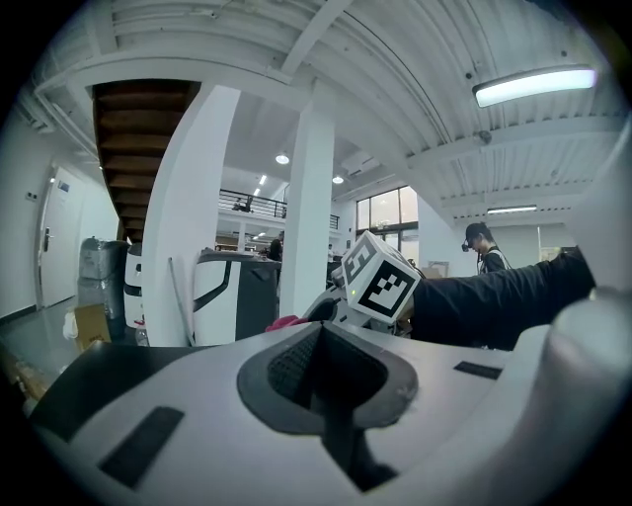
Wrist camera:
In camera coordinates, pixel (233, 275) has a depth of 1.04m.
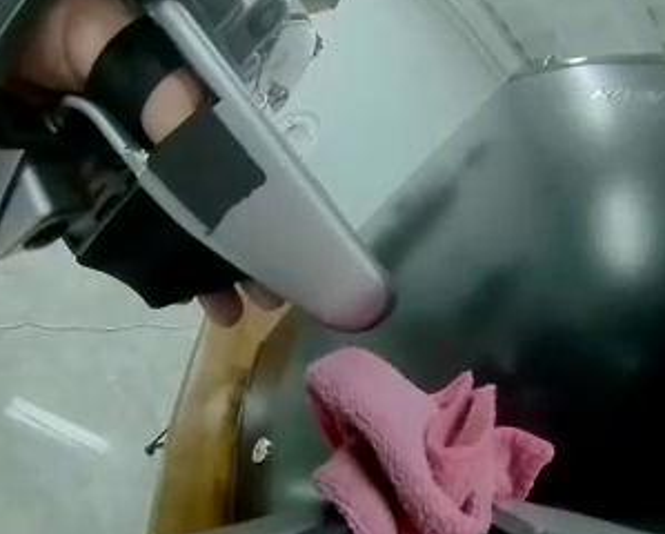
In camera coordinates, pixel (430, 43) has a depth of 2.83m.
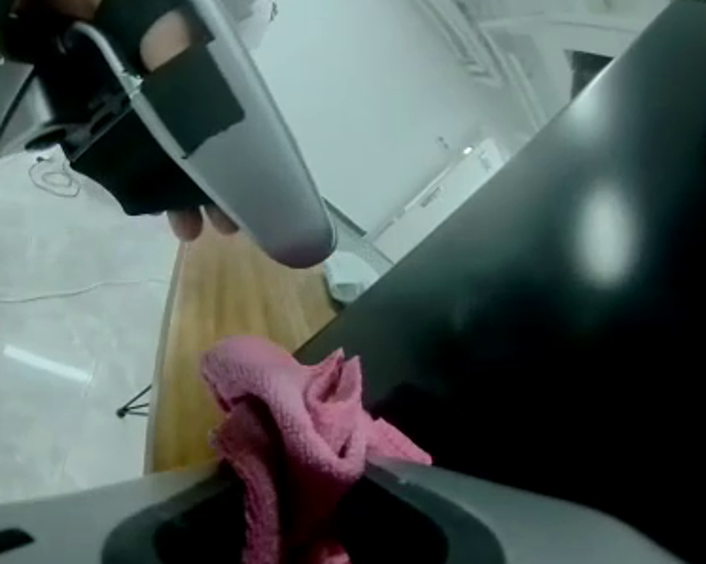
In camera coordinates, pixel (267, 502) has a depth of 0.07m.
